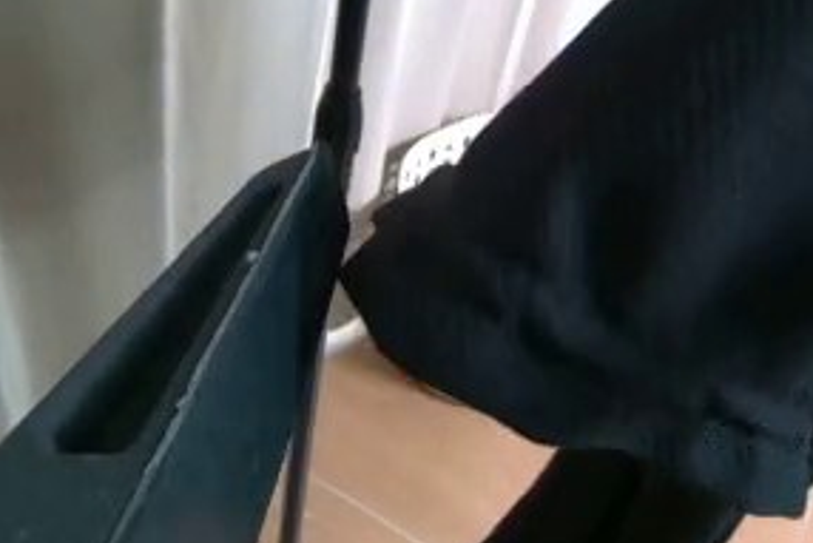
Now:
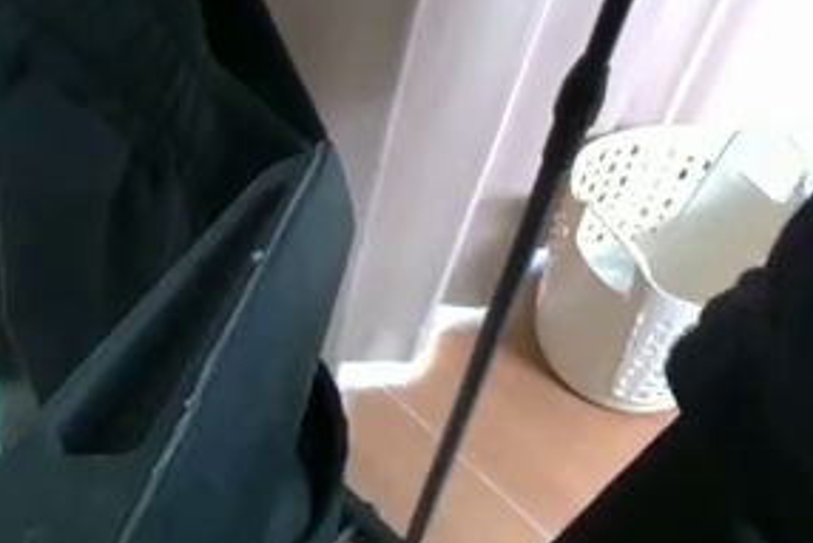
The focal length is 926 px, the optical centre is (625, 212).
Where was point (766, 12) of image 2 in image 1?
out of view
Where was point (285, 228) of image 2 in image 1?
on the gripper
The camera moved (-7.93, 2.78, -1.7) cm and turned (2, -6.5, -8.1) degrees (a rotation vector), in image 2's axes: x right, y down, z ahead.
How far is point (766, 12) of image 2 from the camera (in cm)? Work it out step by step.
Same point in image 1: out of view, so can't triangulate
Depth ≈ 159.5 cm
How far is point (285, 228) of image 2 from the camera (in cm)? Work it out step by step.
Same point in image 1: it moves with the camera, so can't triangulate
Depth ≈ 12.9 cm
